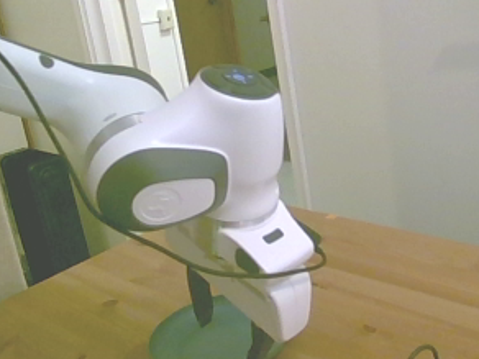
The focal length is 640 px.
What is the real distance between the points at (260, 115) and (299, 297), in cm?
18.8
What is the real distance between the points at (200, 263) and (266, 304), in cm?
10.4
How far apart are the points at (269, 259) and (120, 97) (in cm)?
19.9
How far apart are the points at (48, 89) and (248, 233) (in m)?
0.22
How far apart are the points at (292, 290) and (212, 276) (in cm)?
11.5
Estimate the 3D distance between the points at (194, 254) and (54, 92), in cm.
23.4
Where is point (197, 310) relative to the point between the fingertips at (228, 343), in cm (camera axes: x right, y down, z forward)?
-3.7, -3.7, 0.4
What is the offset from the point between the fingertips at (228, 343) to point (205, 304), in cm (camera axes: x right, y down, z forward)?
-2.7, -4.5, 0.3
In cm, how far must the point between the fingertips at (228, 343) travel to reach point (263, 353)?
5.8
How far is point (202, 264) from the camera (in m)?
0.69
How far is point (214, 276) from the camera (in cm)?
67.7
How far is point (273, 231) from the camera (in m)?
0.61
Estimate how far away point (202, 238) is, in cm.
61.6
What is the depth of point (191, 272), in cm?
72.7
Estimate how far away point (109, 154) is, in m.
0.52
